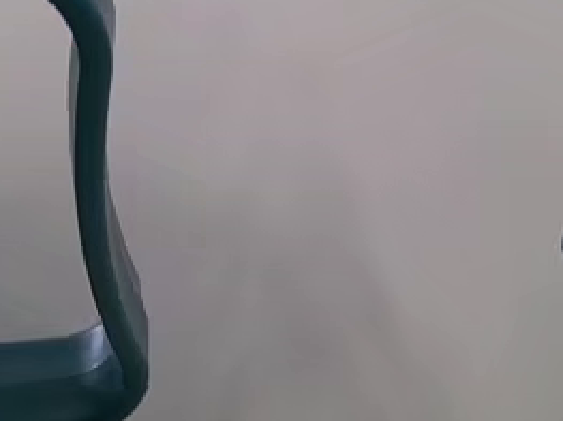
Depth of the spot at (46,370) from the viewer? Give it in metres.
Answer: 0.110 metres
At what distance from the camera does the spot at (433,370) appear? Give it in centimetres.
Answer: 14.7 centimetres
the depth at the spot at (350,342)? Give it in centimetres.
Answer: 15.1 centimetres
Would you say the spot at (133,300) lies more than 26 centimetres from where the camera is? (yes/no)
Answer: No
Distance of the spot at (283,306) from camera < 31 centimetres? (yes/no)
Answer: Yes
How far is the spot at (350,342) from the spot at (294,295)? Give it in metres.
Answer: 0.014 metres
